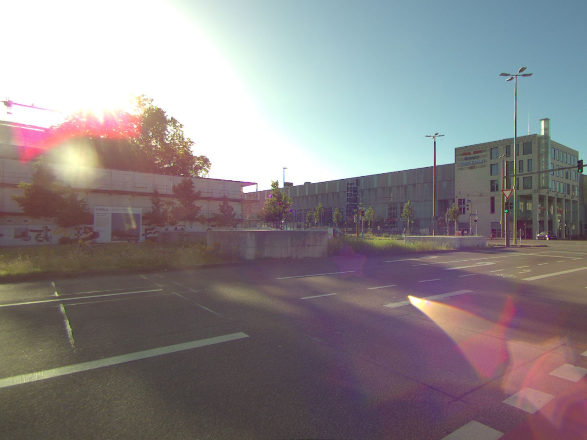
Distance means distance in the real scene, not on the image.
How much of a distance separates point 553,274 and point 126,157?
54514mm

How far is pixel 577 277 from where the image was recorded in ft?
33.2

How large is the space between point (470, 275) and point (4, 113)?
84766 mm

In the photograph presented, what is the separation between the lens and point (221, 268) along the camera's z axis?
442 inches

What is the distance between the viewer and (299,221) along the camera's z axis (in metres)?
76.6

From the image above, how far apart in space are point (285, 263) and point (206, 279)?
3920 mm

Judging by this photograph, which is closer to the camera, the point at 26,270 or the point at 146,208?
the point at 26,270

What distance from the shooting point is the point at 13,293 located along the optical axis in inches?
291

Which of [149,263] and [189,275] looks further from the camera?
[149,263]

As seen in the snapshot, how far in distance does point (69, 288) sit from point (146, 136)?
49.3m

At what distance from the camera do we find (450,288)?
8.38 m

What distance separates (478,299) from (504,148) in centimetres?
8342

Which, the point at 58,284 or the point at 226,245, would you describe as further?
the point at 226,245

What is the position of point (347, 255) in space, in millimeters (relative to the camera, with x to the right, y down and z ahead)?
(2384, 1512, 15673)

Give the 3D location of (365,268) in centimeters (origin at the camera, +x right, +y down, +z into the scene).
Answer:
(230, 151, 1144)

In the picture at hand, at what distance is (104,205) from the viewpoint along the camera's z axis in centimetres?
4250

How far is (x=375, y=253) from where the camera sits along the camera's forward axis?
16.9m

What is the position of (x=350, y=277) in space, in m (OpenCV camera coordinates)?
(1.56, 1.53, 9.81)

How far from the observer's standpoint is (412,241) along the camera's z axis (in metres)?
19.5

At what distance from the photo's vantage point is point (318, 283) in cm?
887

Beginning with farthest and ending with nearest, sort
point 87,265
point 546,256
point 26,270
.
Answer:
point 546,256 → point 87,265 → point 26,270

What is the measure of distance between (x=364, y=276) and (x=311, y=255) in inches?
185

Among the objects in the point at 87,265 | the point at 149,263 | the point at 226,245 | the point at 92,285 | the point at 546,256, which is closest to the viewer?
the point at 92,285
